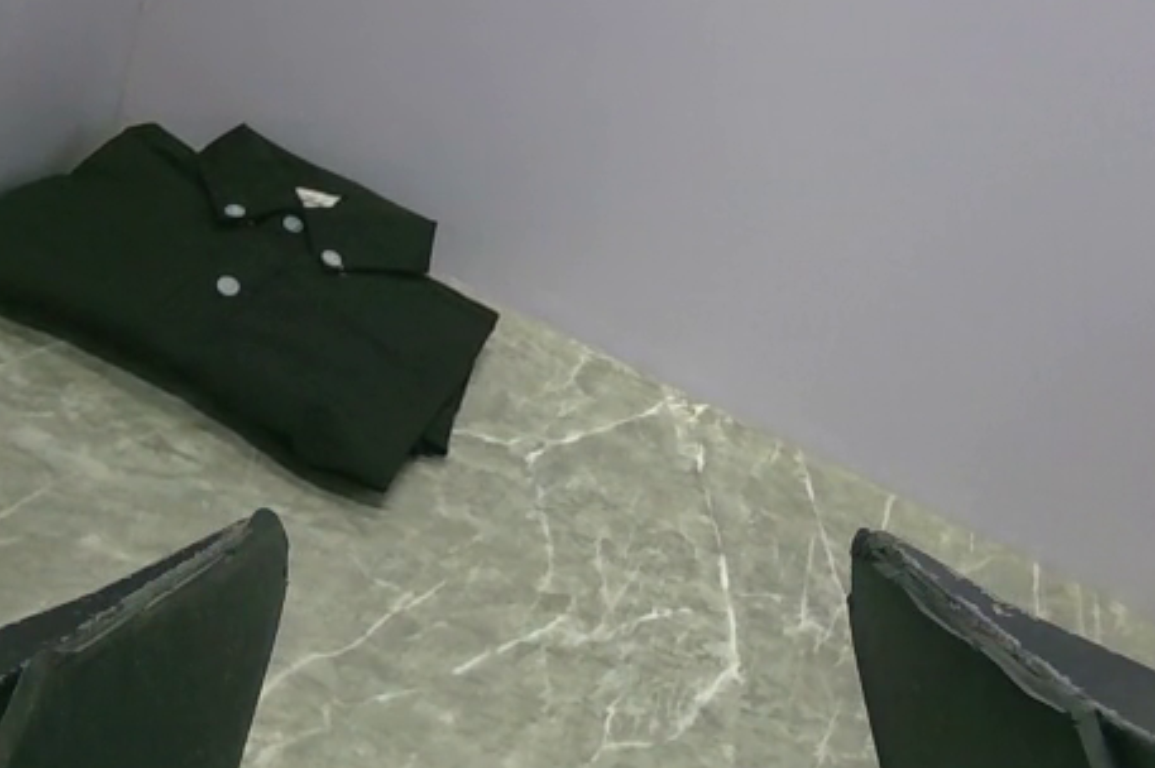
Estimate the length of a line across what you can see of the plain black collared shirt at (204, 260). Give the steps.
True size ≈ 27.0 cm
Opposite edges: (49, 178), (462, 398)
Size in pixels = √((462 - 49)² + (398 - 178)²) = 468 px
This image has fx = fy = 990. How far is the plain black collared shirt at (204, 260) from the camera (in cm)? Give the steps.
Depth = focal length · true size / size in pixels = 990 · 27.0 / 468 = 57.1 cm
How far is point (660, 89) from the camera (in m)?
0.65
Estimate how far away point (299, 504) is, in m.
0.52
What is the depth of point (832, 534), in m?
0.73
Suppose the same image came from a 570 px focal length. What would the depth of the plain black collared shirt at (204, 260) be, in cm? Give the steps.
Depth = focal length · true size / size in pixels = 570 · 27.0 / 468 = 32.9 cm
